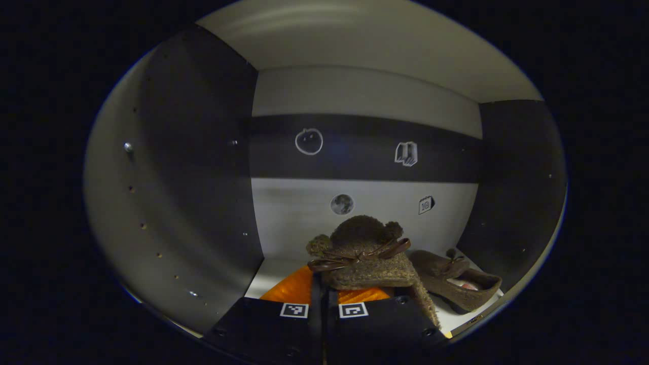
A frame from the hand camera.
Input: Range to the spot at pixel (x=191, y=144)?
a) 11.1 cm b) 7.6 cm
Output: a
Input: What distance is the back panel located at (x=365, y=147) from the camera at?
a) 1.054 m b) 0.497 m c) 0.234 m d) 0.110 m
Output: c
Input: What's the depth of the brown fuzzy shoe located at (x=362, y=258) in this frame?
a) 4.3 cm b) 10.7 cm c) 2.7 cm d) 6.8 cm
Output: b
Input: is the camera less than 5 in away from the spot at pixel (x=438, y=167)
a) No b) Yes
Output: a
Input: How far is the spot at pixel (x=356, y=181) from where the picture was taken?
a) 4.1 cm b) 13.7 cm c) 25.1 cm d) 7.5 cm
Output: c
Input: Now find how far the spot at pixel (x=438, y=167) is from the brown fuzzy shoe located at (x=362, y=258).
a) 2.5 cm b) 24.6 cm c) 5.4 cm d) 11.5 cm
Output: b
